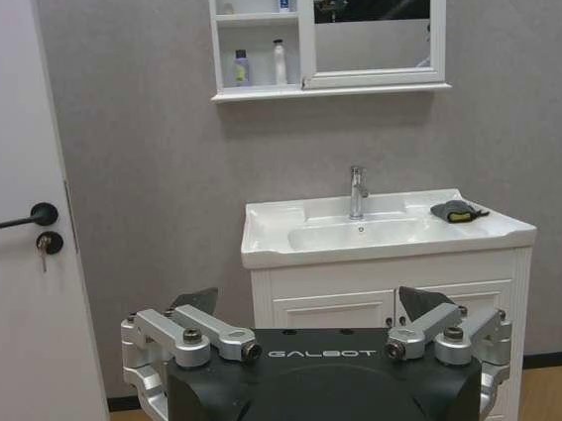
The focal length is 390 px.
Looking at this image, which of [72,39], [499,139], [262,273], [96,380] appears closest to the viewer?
[96,380]

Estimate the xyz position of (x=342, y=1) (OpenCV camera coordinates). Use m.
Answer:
(0.198, -0.673, 1.234)

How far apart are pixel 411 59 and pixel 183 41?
0.77 metres

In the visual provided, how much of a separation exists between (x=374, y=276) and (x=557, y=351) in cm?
122.5

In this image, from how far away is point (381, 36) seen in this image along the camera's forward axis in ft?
4.17

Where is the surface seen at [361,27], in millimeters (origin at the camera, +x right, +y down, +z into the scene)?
(263, -601, 1259)

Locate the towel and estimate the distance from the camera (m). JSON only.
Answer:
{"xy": [455, 209], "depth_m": 1.278}

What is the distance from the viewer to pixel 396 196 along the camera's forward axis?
1446 mm

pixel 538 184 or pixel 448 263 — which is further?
pixel 538 184

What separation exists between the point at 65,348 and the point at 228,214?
698 mm

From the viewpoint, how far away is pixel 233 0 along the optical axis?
1.27 m

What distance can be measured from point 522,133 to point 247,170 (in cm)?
105.0

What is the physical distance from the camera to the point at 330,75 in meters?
1.25

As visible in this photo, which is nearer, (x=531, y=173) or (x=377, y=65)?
(x=377, y=65)

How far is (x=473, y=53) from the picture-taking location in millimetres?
1370

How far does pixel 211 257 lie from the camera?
4.868 feet

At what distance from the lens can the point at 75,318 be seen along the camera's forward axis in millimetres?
871

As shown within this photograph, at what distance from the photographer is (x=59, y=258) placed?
0.86 m

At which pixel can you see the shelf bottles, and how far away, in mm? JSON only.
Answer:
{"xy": [240, 67], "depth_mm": 1273}
